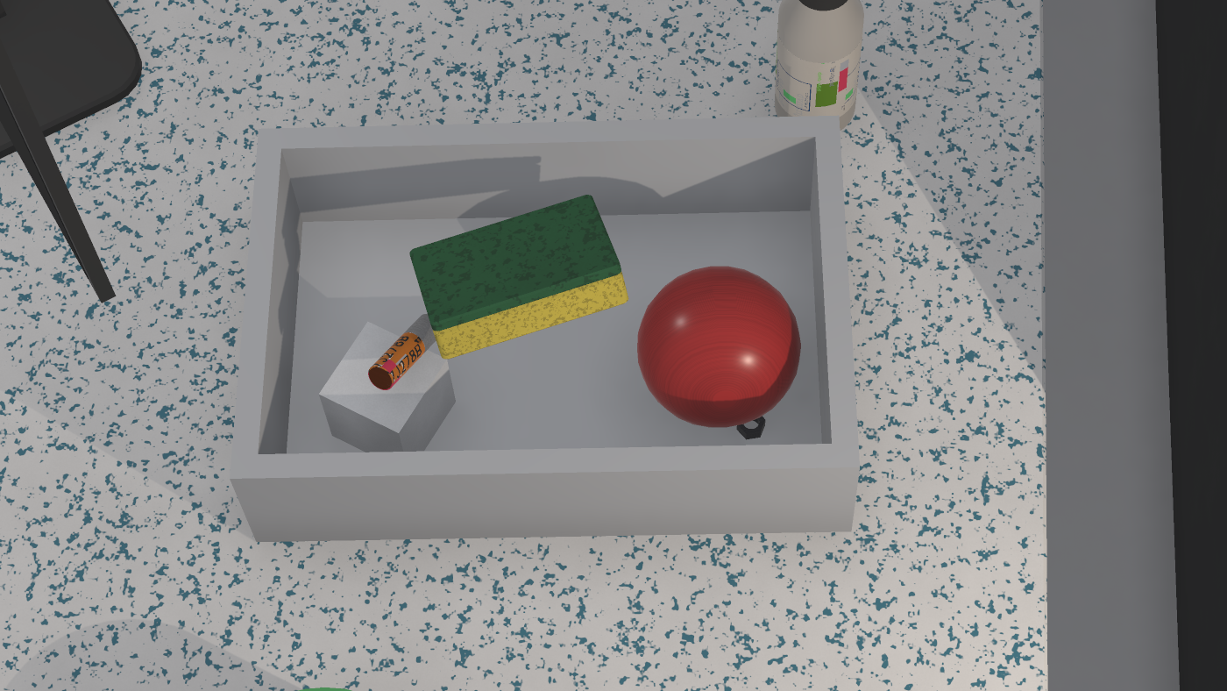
How long is it, the sponge near (518, 276) (centimeters)? Reply in plain English.
Measured end to end, the sponge near (518, 276) is approximately 9.6 centimetres.
How far do you reckon the sponge near (518, 276) is from the cube near (392, 409) (centimeters)? Reply in plain English.
distance from the sponge near (518, 276) to the cube near (392, 409) is roughly 9.2 centimetres
Compute the depth of the battery near (402, 354) in camera coordinates. In centimeters, please. Reply in plain English.
The depth at the battery near (402, 354) is 115.0 centimetres.
